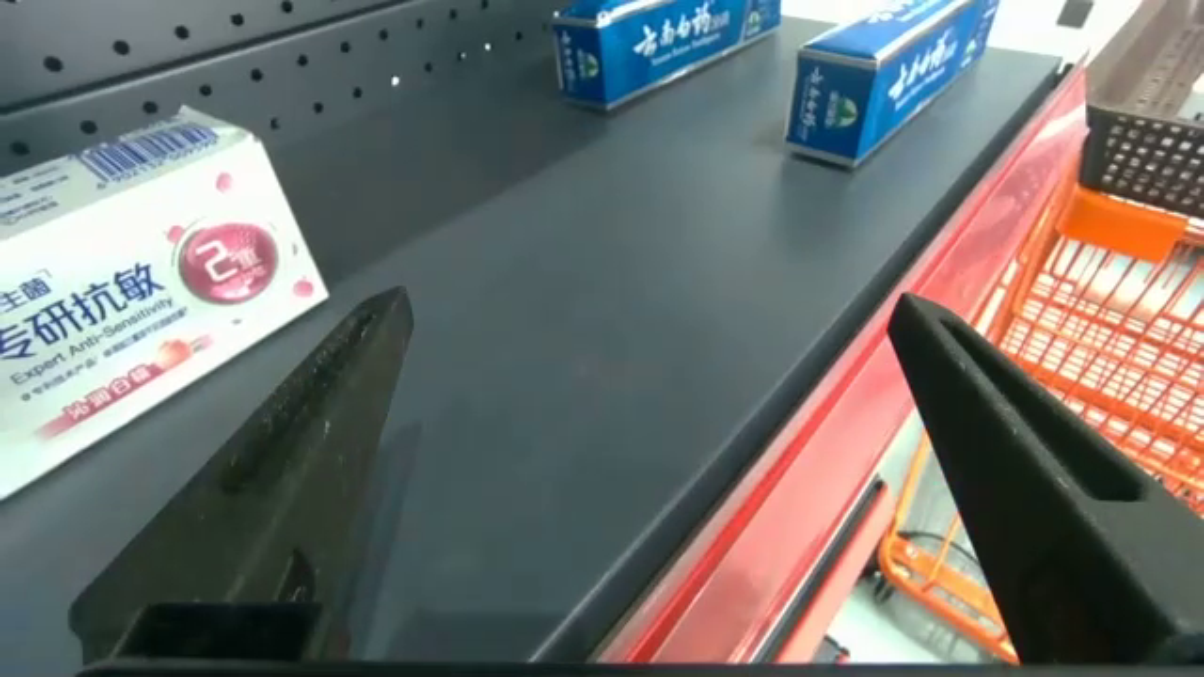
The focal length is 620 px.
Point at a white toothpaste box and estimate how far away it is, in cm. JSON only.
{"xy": [160, 271], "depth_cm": 17.3}
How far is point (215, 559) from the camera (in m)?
0.07
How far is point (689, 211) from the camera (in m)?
0.24
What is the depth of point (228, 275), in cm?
18.8
